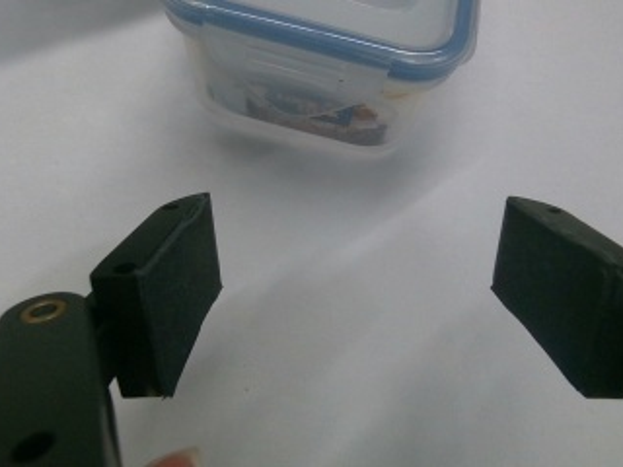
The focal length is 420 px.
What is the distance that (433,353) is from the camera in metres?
0.125

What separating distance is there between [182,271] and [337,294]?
57 mm

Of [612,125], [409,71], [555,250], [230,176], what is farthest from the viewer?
[612,125]

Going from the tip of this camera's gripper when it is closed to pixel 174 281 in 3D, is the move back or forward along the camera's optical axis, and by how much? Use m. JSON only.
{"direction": "back", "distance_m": 0.024}

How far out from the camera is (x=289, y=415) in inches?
4.47

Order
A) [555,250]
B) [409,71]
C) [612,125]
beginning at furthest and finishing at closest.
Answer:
[612,125] → [409,71] → [555,250]

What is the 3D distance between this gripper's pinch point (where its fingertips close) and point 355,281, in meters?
0.033

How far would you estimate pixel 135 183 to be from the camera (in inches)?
5.54

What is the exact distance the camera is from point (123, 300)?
73 mm

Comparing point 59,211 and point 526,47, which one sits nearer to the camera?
point 59,211

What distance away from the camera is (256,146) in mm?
153

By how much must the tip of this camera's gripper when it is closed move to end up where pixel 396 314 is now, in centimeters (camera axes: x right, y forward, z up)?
(1.7, 2.3, -3.0)

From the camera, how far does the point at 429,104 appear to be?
0.567ft

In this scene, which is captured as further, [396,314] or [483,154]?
[483,154]

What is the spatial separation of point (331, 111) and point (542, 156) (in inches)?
3.55

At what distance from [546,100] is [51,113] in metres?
0.196

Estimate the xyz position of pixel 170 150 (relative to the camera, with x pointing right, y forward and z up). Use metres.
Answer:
(-0.049, 0.148, 0.029)

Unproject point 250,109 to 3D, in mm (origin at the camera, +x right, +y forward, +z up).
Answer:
(-22, 153, 44)

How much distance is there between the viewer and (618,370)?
0.246 ft

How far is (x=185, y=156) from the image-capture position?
148 mm

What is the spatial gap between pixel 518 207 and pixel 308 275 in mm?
64

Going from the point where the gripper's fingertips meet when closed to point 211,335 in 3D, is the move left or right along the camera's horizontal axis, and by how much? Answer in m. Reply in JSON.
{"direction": "left", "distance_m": 0.038}

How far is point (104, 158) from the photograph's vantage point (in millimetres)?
144

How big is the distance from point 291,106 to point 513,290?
0.090 meters

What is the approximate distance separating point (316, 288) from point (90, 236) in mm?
71

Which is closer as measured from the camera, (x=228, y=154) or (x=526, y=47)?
(x=228, y=154)

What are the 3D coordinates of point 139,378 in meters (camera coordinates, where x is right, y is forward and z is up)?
(-0.031, 0.078, -0.026)
